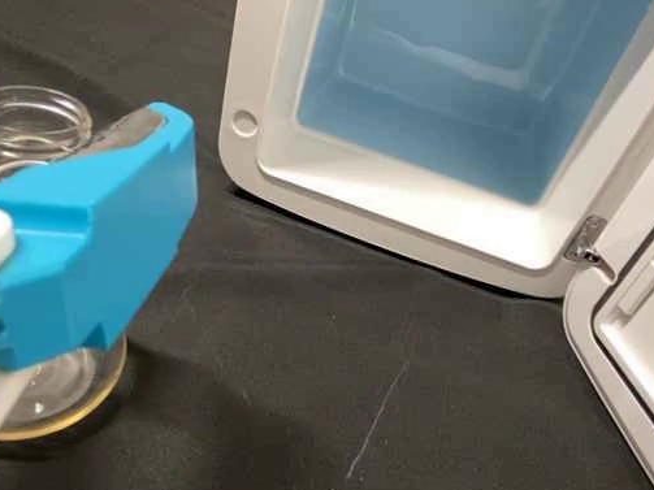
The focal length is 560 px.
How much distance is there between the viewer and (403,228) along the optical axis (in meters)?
0.396

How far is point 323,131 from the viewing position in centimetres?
45.2

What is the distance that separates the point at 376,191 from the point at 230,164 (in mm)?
108

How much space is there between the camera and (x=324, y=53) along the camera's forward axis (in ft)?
1.501

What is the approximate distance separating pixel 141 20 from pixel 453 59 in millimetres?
357

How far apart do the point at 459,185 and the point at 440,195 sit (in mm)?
25

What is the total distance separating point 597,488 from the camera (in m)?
0.290

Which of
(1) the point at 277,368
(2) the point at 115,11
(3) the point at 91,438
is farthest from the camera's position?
(2) the point at 115,11

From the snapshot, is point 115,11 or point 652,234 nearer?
point 652,234

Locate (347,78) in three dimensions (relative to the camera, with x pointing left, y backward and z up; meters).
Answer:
(-0.019, -0.510, 0.152)

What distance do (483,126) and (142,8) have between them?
1.378 feet

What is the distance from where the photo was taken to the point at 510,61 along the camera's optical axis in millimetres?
473

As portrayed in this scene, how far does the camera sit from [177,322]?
306 mm

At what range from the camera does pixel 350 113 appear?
0.481 m

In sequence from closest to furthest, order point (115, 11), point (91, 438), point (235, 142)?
point (91, 438) → point (235, 142) → point (115, 11)

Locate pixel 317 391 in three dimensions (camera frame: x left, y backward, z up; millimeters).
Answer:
(5, -293, -75)

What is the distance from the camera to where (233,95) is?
1.238 feet

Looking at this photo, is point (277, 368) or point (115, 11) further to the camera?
point (115, 11)

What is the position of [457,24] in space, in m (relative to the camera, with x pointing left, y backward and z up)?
(-0.108, -0.467, 0.184)

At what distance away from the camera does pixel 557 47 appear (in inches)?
18.02

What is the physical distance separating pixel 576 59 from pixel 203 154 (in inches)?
12.11

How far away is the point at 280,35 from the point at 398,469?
0.259 m

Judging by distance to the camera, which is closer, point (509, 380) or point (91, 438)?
point (91, 438)
